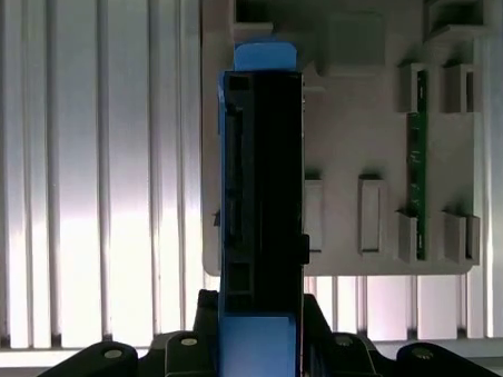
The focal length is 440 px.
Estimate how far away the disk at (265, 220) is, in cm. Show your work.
Actual size ≈ 2.3 cm
Endpoints: (221, 220), (301, 220)
Size in pixels = 301 - 221 = 80 px
Distance = focal length * actual size / size in pixels = 440 * 2.3 / 80 = 12.6 cm
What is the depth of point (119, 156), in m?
0.340
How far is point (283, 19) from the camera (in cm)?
33.5
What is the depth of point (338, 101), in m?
0.334
